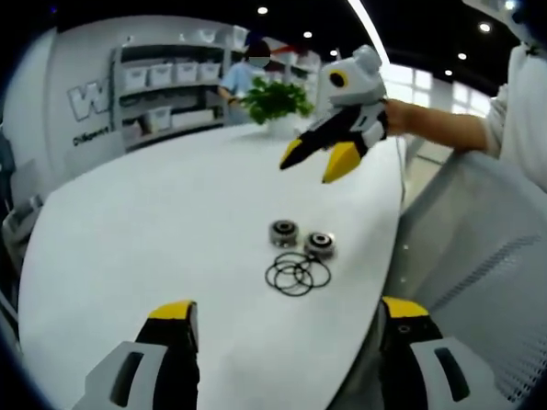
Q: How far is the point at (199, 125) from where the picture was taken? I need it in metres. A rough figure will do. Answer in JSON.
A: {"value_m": 2.40}
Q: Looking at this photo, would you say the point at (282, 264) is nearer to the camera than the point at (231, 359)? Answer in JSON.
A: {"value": false}
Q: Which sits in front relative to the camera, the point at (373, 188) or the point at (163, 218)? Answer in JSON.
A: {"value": "point at (163, 218)"}
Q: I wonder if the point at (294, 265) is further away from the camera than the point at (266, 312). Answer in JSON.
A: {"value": true}
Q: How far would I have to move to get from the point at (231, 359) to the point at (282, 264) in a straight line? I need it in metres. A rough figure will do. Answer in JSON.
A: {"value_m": 0.13}
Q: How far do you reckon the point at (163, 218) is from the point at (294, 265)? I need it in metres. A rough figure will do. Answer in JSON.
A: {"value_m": 0.25}
